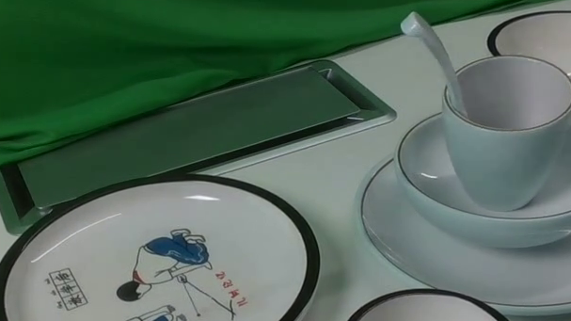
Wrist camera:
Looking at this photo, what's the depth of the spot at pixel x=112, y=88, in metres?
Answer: around 0.682 metres
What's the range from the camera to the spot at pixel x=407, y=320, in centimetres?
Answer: around 38.2 centimetres
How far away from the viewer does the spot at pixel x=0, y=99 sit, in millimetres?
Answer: around 650 millimetres
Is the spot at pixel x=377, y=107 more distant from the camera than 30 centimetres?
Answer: yes
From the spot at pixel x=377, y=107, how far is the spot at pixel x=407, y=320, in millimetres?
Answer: around 316 millimetres
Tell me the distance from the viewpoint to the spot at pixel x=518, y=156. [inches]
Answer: around 19.0 inches
